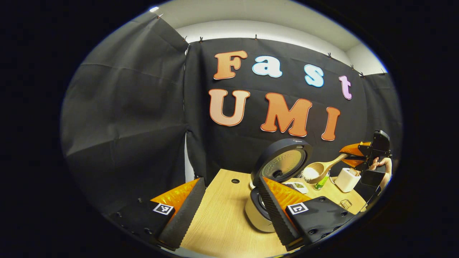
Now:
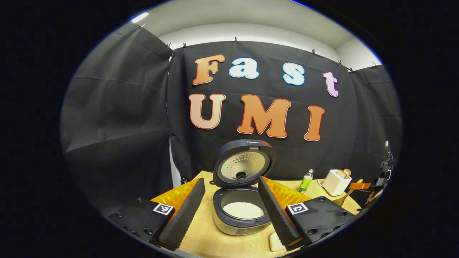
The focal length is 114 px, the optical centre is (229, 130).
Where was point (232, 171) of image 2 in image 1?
[271, 169]
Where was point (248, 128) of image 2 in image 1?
[271, 126]
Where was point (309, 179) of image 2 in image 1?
[326, 176]
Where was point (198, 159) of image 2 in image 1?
[215, 157]
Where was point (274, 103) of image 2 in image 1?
[297, 103]
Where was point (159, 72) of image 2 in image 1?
[176, 65]
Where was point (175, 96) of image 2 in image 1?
[193, 91]
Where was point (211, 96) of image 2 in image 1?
[234, 92]
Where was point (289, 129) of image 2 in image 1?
[309, 128]
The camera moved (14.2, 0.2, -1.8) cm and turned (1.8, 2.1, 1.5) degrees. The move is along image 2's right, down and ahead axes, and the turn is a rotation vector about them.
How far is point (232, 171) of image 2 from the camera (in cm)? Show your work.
Same point in image 1: (271, 169)
Lens distortion: too large to triangulate
Estimated depth ≈ 41.5 cm
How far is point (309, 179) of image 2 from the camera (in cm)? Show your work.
Same point in image 1: (326, 176)
Lens distortion: too large to triangulate
Estimated depth ≈ 51.5 cm
